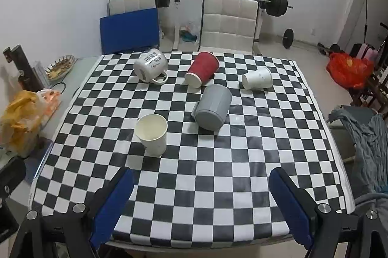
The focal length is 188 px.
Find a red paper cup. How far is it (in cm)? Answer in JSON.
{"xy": [202, 70], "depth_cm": 56.5}
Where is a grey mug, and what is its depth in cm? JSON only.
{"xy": [213, 108], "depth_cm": 44.6}
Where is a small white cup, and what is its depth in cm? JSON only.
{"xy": [258, 78], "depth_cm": 56.7}
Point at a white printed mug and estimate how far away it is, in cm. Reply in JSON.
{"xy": [151, 66], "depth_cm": 54.9}
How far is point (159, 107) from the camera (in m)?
0.530
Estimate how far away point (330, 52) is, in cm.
230.1
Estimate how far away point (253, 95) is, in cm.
58.4
